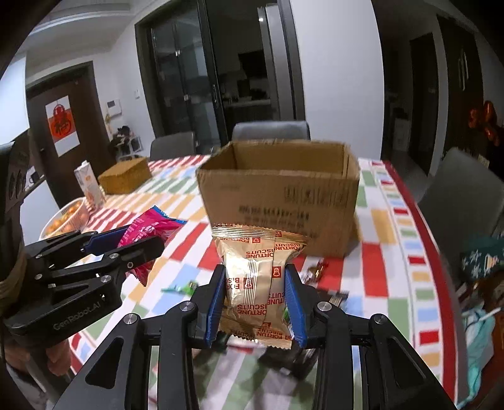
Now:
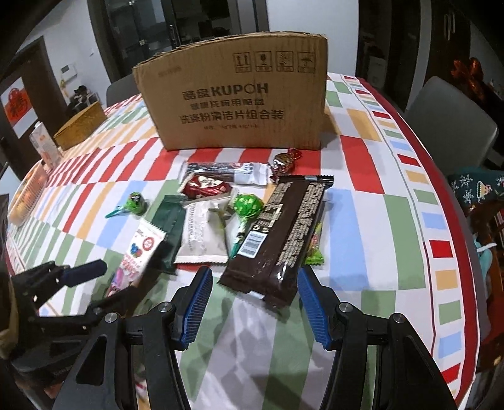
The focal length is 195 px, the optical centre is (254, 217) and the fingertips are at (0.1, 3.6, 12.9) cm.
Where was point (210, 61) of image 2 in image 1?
[265, 188]
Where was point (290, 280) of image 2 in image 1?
[304, 355]
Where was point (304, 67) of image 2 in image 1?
[338, 204]
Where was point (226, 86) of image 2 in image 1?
[276, 210]
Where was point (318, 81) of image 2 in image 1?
[348, 211]
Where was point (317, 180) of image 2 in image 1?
[336, 294]
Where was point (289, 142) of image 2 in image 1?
[320, 255]
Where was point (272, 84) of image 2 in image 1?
[312, 214]
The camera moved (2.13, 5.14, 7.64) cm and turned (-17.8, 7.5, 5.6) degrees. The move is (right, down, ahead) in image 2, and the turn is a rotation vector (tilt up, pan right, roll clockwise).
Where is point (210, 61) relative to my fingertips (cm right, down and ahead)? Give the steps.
Match in image 1: (265, 188)
Lens distortion: too large to triangulate
Depth by eye: about 15.1 cm
Right of the camera: about -4.6 cm
Down from the camera: about -16.4 cm
Offset = (right, down, depth) - fingertips = (-4.6, -16.4, 15.1) - (0.1, 3.6, 12.9) = (-4.7, -20.0, 2.2) cm
Between the fingers? no
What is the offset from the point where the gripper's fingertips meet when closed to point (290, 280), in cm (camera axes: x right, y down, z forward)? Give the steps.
Match in image 1: (304, 355)
Lens distortion: too large to triangulate
Depth by eye: about 13.0 cm
Right of the camera: about 2.5 cm
Down from the camera: about 4.4 cm
Offset = (right, down, depth) - fingertips = (2.5, 4.4, 13.0) - (0.1, 3.6, 12.9) = (2.4, 0.8, 0.1) cm
Between the fingers? maybe
